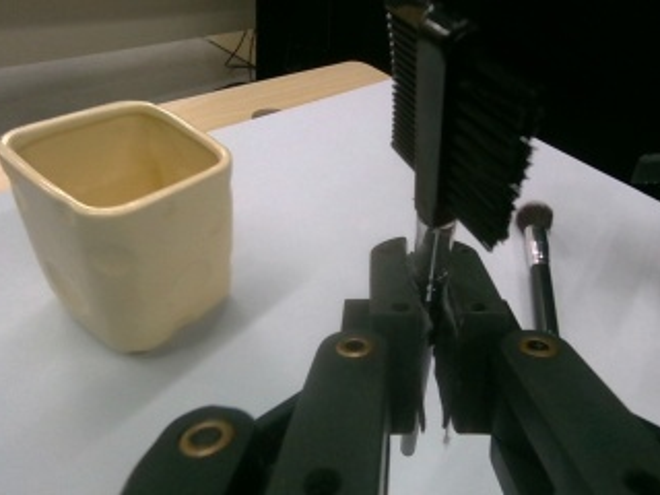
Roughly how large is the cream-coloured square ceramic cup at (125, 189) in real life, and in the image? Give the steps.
True span: about 12.6 cm
Edges: (95, 108), (178, 328)
Span in the image = sqrt((178 - 95)^2 + (328 - 108)^2) = 235 px
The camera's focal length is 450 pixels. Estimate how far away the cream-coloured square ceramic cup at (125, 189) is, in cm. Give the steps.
Distance = focal length * true span / span in the image = 450 * 12.6 / 235 = 24.1 cm
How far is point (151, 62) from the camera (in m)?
1.619
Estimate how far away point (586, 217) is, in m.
0.476
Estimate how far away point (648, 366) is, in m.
0.338
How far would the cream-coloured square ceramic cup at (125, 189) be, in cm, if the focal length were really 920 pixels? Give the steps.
Distance = focal length * true span / span in the image = 920 * 12.6 / 235 = 49.3 cm
